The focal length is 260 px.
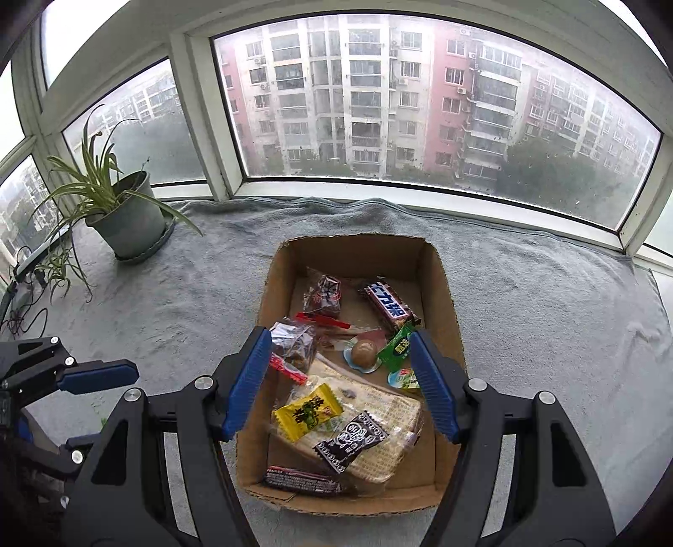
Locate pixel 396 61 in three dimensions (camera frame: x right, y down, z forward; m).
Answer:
(0.079, -0.278, 0.265)

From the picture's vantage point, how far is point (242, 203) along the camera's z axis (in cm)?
43.3

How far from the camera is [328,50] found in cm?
26.8

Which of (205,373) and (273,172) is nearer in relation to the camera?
(205,373)

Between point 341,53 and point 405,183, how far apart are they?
23.9 centimetres

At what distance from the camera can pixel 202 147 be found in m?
0.35

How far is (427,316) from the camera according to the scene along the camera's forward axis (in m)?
0.27

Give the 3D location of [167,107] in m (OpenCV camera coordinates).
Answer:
(-0.328, -0.305, 0.348)

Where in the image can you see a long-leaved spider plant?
(105,195)

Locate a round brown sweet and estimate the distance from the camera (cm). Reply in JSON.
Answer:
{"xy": [364, 351], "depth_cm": 24.6}

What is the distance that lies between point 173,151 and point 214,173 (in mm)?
160

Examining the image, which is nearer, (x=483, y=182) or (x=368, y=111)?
(x=368, y=111)

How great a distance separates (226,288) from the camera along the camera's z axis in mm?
326

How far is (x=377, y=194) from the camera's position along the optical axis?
0.41m

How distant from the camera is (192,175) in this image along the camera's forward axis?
47.8cm

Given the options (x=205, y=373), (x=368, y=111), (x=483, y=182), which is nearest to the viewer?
(x=205, y=373)

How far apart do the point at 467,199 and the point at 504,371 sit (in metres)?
0.29

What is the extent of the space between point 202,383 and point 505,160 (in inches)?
18.19

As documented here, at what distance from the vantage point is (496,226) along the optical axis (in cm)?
37.5
